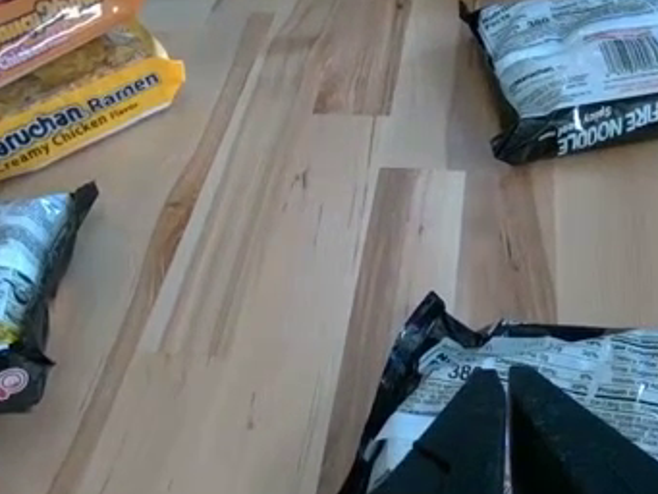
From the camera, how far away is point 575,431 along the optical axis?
73 millimetres

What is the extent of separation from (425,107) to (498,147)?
0.06m

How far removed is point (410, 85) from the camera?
0.36 m

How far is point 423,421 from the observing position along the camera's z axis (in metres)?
0.20

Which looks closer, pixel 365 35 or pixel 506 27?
pixel 506 27

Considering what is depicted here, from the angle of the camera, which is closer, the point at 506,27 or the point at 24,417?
the point at 24,417

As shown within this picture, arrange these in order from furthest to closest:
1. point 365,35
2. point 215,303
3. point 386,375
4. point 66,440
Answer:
point 365,35 → point 215,303 → point 66,440 → point 386,375

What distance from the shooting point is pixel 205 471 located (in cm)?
24.1

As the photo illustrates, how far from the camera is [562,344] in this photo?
207 mm

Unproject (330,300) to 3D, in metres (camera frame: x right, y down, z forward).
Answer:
(0.002, 0.023, 0.279)

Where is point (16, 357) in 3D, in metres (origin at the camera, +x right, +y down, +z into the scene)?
(-0.111, 0.041, 0.248)

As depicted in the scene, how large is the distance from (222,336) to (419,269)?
0.295ft

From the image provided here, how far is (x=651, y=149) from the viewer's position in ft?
0.99

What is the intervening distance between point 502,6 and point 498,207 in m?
0.14

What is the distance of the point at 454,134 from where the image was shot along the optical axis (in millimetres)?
333

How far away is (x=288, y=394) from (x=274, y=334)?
0.03m

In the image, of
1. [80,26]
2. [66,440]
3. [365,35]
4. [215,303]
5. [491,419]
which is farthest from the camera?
[365,35]

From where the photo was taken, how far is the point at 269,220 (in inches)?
12.43

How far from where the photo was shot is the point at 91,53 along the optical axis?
35.5 cm

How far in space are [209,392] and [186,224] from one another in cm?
9.4

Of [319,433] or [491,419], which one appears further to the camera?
[319,433]

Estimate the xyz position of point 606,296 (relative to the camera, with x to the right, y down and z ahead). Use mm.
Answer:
(120, 21, 254)

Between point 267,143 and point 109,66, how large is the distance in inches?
3.44
